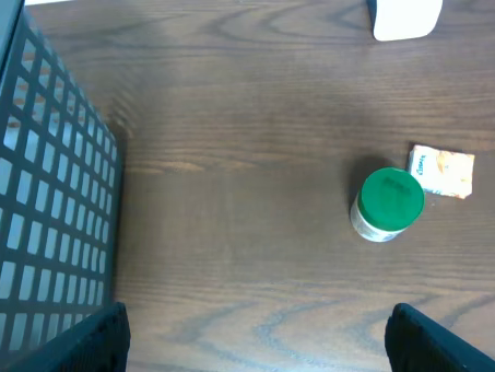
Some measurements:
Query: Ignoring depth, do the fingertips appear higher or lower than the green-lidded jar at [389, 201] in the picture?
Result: Lower.
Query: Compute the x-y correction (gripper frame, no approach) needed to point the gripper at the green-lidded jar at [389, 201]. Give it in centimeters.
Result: Right by 14.1 cm; down by 9.6 cm.
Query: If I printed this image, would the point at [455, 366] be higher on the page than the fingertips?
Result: No.
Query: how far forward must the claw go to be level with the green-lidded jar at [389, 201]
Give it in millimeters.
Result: Roughly 261 mm.
